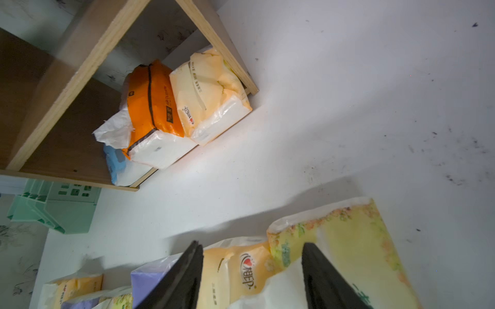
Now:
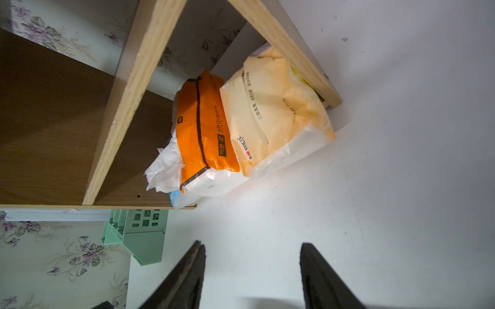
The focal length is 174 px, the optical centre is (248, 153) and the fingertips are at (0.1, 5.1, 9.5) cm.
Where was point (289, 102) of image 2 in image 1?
[221, 83]
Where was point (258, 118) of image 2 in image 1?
[199, 91]
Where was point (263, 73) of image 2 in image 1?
[204, 63]
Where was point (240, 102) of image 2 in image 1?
[185, 81]
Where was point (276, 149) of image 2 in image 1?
[211, 112]
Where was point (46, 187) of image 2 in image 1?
out of view
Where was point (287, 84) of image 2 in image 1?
[220, 72]
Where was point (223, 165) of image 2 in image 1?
[170, 130]
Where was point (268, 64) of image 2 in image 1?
[208, 58]
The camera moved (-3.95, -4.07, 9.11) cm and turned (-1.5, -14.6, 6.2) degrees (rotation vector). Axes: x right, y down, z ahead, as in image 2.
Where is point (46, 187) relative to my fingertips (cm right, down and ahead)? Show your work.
In image 1: out of view, so can't triangulate
Depth ≈ 20.6 cm
Right of the camera ≈ -24.1 cm
Down from the camera ≈ 3.7 cm
Offset = (right, down, depth) - fingertips = (-24.1, 3.7, 20.6) - (0.1, 5.1, 9.5) = (-24.2, -1.4, 11.1) cm
If I closed now, would that point be between the fingertips? no
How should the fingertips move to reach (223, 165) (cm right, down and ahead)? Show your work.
In image 1: (170, 130)
Lens distortion: small, but non-square pixels can throw off triangulation
Depth ≈ 18.3 cm
Right of the camera = (x - centre x) × depth / focal length = (223 - 248) × 18.3 / 174 = -2.6 cm
Down from the camera = (y - centre y) × depth / focal length = (165 - 153) × 18.3 / 174 = 1.3 cm
Offset = (right, down, depth) - fingertips = (-2.6, 1.3, 18.3) - (0.1, 5.1, 9.5) = (-2.7, -3.8, 8.8) cm
If I closed now, would that point be between the fingertips? no
